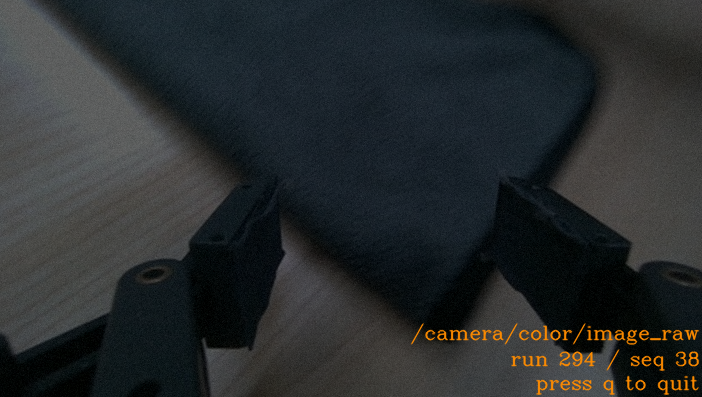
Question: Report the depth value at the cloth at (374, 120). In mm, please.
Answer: Approx. 159 millimeters.

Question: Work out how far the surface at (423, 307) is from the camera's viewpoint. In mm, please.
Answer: Approx. 121 millimeters.

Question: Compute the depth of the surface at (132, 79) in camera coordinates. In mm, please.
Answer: Approx. 157 millimeters.

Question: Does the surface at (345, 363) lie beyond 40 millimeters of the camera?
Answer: Yep.

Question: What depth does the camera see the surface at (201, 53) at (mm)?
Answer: Approx. 166 millimeters.

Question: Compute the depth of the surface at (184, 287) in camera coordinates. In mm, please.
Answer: Approx. 63 millimeters.

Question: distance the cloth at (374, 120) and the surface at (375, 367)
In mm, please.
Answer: Approx. 97 millimeters.

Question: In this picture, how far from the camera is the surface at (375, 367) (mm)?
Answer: Approx. 110 millimeters.

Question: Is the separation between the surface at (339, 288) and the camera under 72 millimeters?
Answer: Nope.

